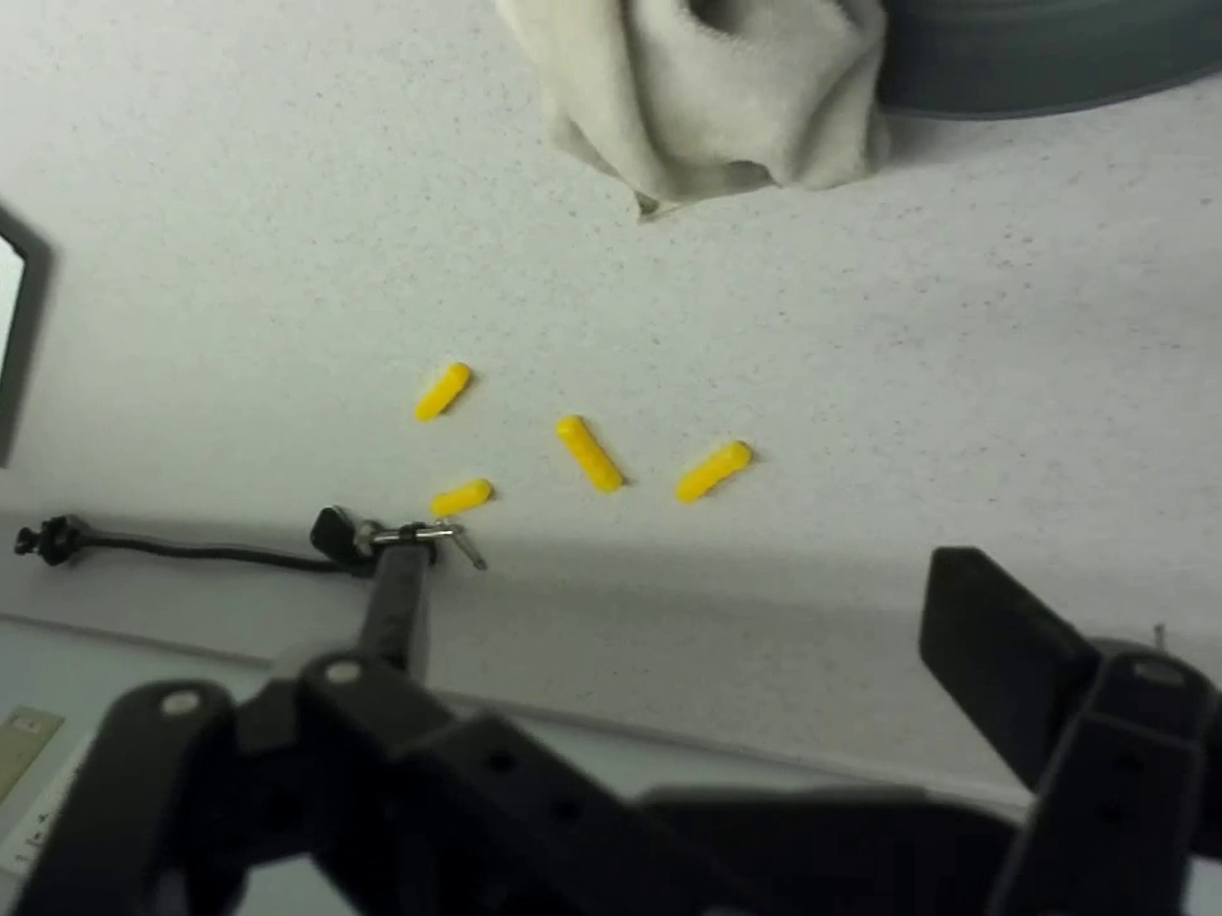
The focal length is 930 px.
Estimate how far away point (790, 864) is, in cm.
8.7
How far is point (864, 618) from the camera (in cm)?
52.9
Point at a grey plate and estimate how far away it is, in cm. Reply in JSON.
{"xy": [993, 57], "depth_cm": 29.8}
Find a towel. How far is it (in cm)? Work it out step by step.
Location: (710, 92)
Opposite edges: (544, 109), (876, 109)
Apparent size = 876 − 544 = 332 px
Real size ≈ 10.6 cm
Depth = focal length × real size ÷ apparent size = 930 × 10.6 ÷ 332 = 29.7 cm
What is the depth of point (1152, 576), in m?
0.438
